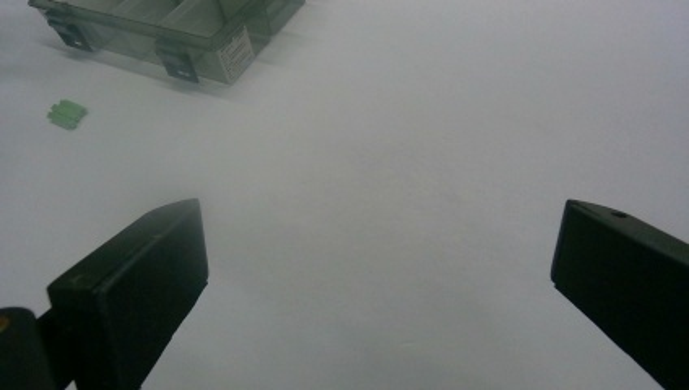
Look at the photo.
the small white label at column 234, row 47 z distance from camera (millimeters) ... 250
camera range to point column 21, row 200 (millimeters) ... 223
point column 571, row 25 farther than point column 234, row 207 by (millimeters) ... 77
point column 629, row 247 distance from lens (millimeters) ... 69
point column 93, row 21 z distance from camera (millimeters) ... 270
